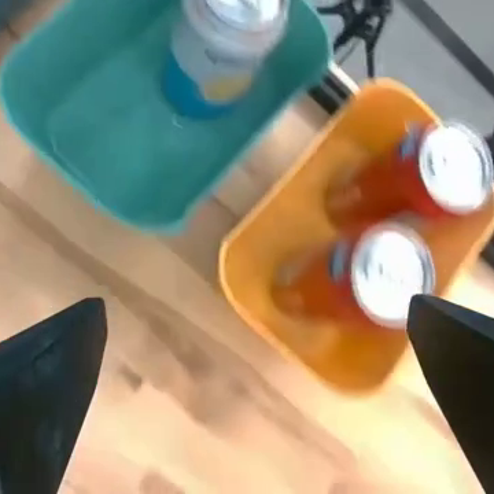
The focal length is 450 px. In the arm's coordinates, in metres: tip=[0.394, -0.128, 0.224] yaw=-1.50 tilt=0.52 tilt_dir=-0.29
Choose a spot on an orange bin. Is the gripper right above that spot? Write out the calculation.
Orange bin: at (262, 297)
Where the gripper would land: (176, 307)
Gap right in the picture ≈ 0.069 m
Gap up in the picture ≈ 0.008 m
Picture right, in the arm's axes = (cos(yaw), sin(yaw)) = (cos(-1.50), sin(-1.50)) = (0.071, -0.997)
Picture up, in the arm's axes = (-sin(yaw), cos(yaw)) = (0.997, 0.071)
Move = gap right × picture right + gap up × picture up = 0.069 × (0.071, -0.997) + 0.008 × (0.997, 0.071) = (0.013, -0.068) m
Target = tip + move = (0.394, -0.128) + (0.013, -0.068) = (0.407, -0.196) m
Distance to move = √(0.013² + (-0.068)²) = 0.069 m
Lined up (within 0.02 m)? 0.069 ≥ 0.02, so no
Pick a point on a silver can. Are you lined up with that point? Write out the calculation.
Silver can: at (218, 40)
Where the gripper would land: (176, 307)
Gap right in the picture ≈ 0.011 m
Gap up in the picture ≈ 0.154 m
Picture right, in the arm's axes = (cos(yaw), sin(yaw)) = (cos(-1.50), sin(-1.50)) = (0.071, -0.997)
Picture up, in the arm's axes = (-sin(yaw), cos(yaw)) = (0.997, 0.071)
Move = gap right × picture right + gap up × picture up = 0.011 × (0.071, -0.997) + 0.154 × (0.997, 0.071) = (0.154, 0.000) m
Target = tip + move = (0.394, -0.128) + (0.154, 0.000) = (0.548, -0.128) m
Distance to move = √(0.154² + 0.000²) = 0.154 m
Lined up (within 0.02 m)? 0.154 ≥ 0.02, so no
